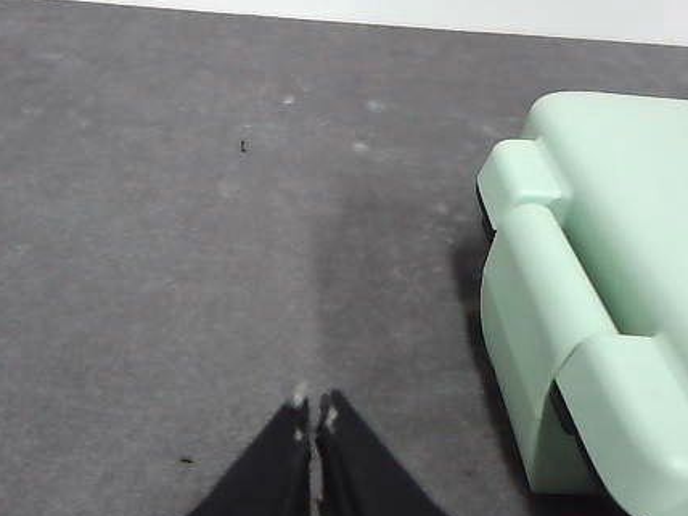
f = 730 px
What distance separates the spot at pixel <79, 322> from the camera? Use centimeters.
It's roughly 30 centimeters from the lens.
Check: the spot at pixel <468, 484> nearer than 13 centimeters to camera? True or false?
False
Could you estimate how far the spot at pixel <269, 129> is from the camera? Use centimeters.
It's about 47 centimeters away.
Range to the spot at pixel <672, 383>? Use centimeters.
About 19 centimeters.
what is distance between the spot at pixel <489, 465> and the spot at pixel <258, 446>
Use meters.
It comes to 0.18 meters.
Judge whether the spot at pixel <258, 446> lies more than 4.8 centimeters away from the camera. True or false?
True
